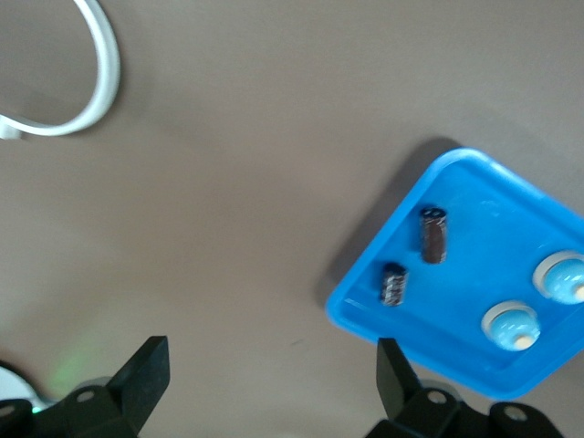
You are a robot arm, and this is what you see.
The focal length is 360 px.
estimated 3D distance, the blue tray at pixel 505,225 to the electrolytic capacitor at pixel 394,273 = 14.4 centimetres.
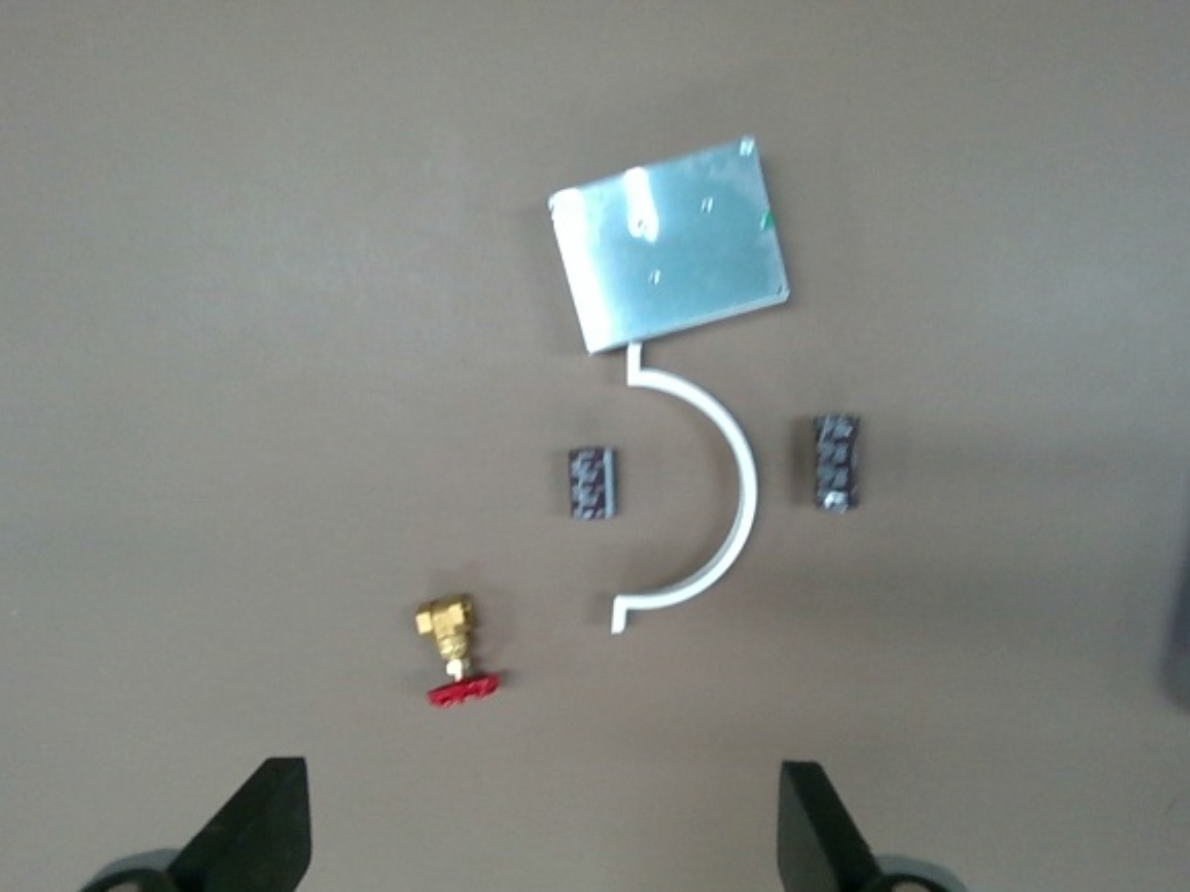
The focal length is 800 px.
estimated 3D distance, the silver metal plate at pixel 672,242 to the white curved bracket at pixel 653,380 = 8.7 centimetres.
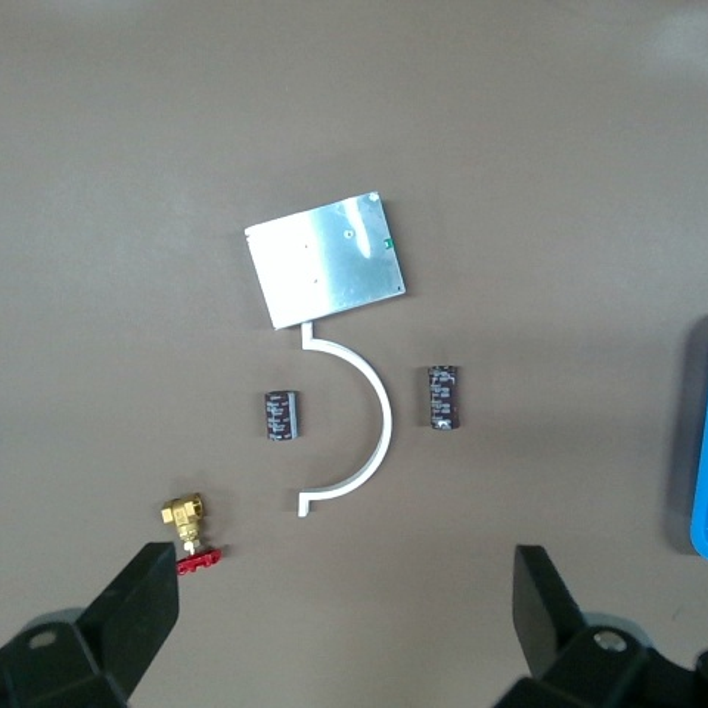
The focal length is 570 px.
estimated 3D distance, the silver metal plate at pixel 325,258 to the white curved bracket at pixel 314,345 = 8.6 centimetres.
